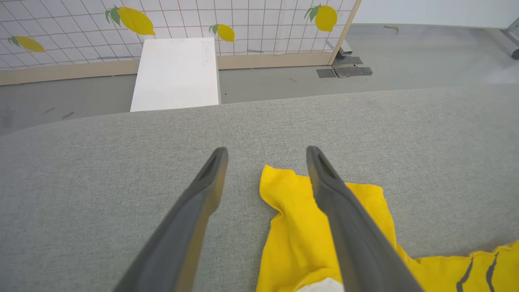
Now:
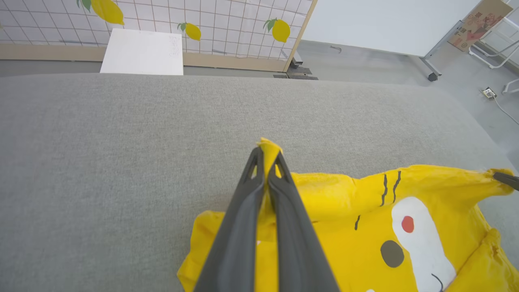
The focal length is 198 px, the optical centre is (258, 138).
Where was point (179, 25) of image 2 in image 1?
[210, 27]
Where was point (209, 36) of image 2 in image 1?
[244, 36]
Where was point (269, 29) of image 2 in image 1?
[311, 18]
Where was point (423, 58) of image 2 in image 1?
[505, 30]
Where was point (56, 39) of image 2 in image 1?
[93, 57]
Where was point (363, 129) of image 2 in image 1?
[463, 173]
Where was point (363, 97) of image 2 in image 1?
[456, 116]
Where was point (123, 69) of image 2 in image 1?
[157, 86]
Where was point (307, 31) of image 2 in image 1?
[358, 14]
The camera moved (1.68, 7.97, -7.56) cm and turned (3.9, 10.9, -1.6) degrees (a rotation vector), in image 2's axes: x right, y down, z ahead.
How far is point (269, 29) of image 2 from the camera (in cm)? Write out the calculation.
Match in image 1: (311, 18)
Lens distortion: small
Corrected for the turn = (311, 18) rotated by (-3.9, -10.9, 1.6) degrees = (274, 40)
Disparity in y = 40 - 29 = 11 px
Pixels from centre = 40 - 138 = -98 px
Depth = (focal length * move down - pixels from centre * move ahead) / disparity = (198 * 7.97 - (-98) * (-7.56)) / 11 = (1578.06 - 740.88) / 11 = 837.18 / 11 = 76.1 cm
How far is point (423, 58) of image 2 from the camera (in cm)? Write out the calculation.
Match in image 1: (505, 30)
Lens distortion: too large to triangulate
Depth: about 144.0 cm
